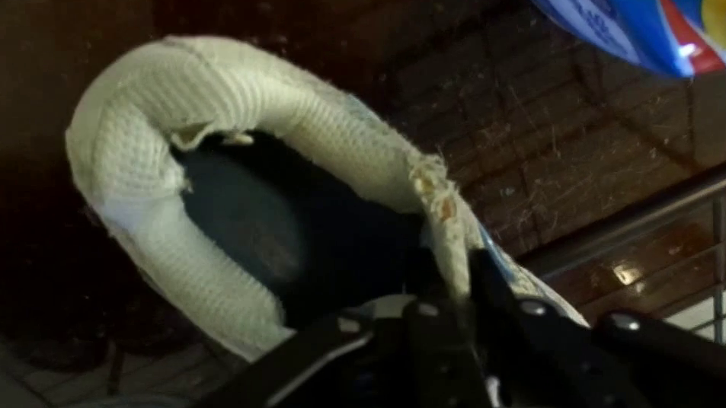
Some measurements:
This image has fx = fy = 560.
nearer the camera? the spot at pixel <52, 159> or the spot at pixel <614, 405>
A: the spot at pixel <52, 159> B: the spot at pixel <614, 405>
B
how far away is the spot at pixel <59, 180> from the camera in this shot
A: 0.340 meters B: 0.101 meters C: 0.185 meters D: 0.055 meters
A
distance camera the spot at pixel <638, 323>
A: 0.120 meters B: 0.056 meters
A
